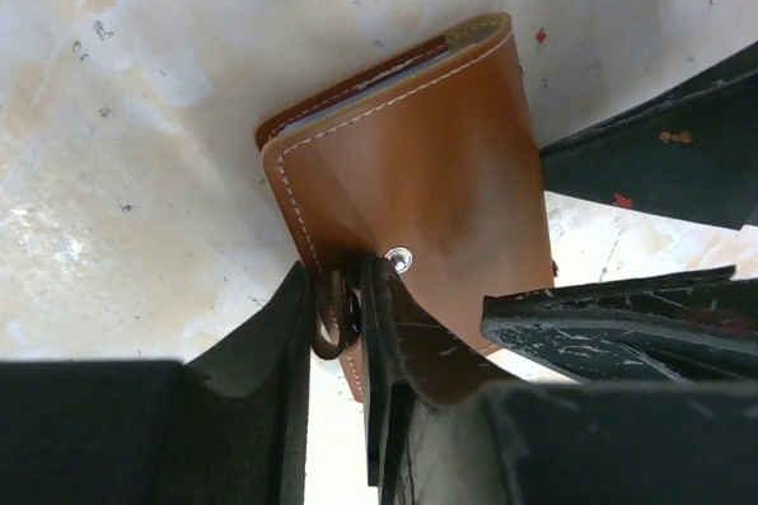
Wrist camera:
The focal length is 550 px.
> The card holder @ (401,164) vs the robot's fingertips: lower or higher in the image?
higher
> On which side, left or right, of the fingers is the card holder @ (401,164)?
right
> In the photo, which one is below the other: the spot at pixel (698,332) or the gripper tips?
the spot at pixel (698,332)
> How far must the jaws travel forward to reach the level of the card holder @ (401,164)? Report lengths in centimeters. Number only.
1.4
